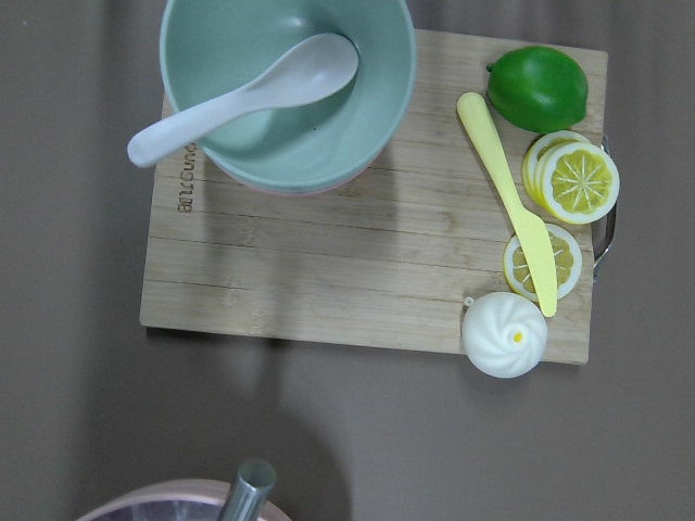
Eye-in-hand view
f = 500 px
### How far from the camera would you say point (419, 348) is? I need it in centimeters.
Somewhere near 36.7 centimeters.

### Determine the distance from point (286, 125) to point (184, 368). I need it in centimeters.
They're about 19.1 centimeters apart.

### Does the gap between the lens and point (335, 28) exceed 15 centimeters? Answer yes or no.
yes

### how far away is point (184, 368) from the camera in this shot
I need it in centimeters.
Point (184, 368) sits about 36.9 centimeters away.

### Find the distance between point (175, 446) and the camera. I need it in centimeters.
About 36.6 centimeters from the camera.

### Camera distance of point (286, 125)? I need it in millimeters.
Point (286, 125) sits about 317 millimeters away.

